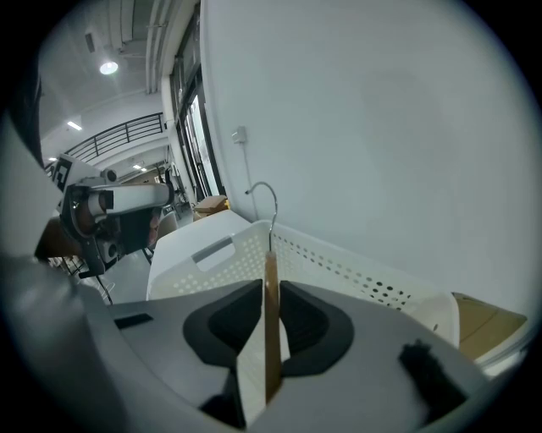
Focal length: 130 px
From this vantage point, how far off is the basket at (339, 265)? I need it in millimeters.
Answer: around 186 mm
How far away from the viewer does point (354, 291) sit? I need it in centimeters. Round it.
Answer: around 17 cm
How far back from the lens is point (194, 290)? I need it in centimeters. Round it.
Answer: around 21 cm
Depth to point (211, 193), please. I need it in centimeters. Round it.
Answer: around 242 cm
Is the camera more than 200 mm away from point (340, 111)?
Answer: yep
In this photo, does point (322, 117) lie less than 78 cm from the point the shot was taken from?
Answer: yep
